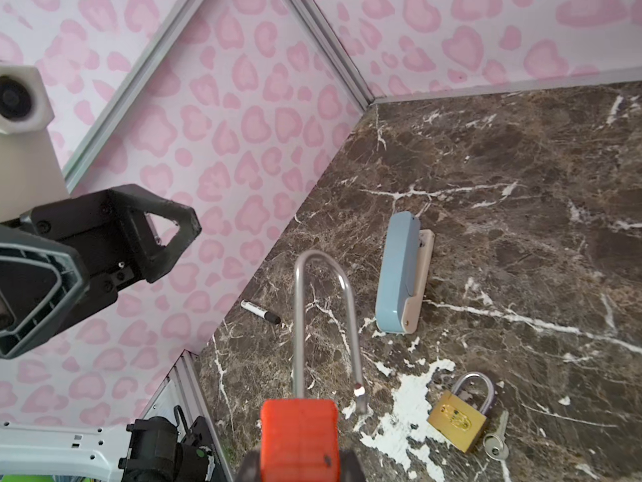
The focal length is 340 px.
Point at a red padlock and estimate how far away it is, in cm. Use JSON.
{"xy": [298, 477], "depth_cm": 8.1}
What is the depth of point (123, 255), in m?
0.247
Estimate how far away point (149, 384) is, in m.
0.827
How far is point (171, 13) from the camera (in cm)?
58.8
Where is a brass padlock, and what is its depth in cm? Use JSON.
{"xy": [457, 417], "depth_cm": 33.7}
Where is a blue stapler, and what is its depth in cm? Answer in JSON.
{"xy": [400, 272], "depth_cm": 42.2}
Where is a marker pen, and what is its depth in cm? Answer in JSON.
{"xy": [260, 313], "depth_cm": 66.3}
